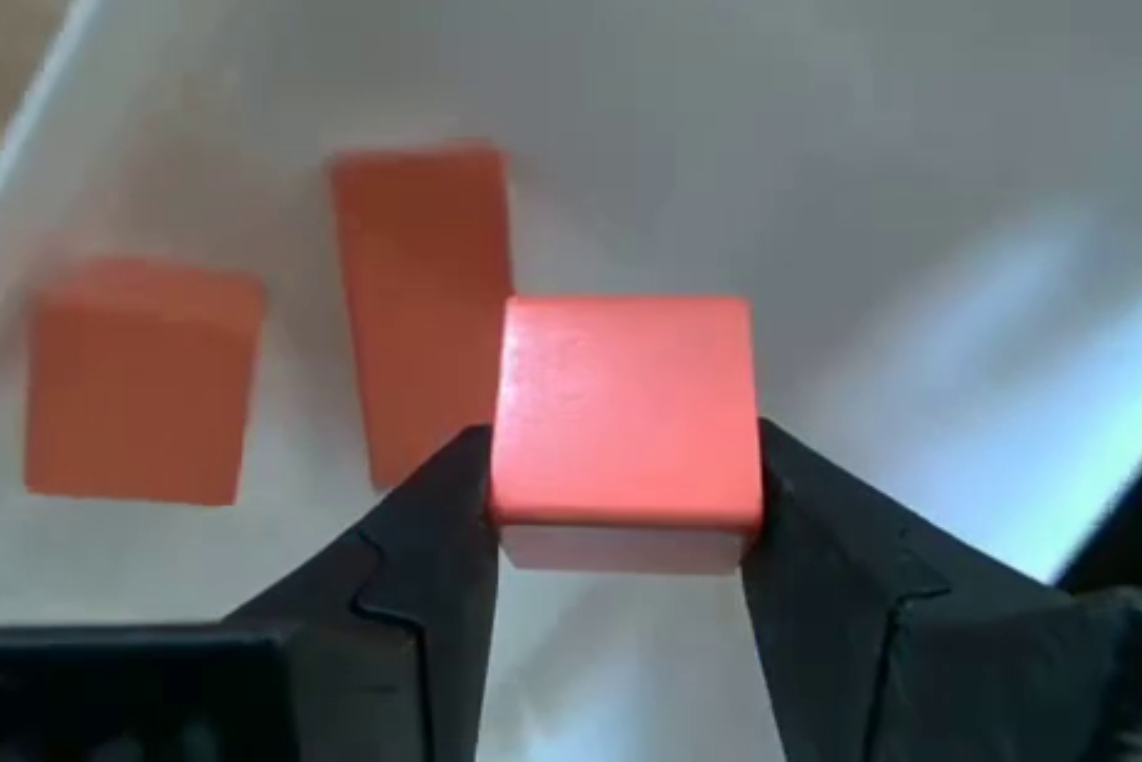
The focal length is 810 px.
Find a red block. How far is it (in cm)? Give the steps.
Position in the image: (625, 454)
Opposite edges: (626, 299), (626, 570)
Apparent size = 570 - 299 = 271 px
True size ≈ 3.1 cm
Depth = focal length * true size / apparent size = 810 * 3.1 / 271 = 9.3 cm
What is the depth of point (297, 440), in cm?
16.3
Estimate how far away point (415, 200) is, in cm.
13.8
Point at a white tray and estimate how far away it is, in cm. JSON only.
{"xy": [866, 112], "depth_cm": 17.3}
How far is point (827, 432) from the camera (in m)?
0.185
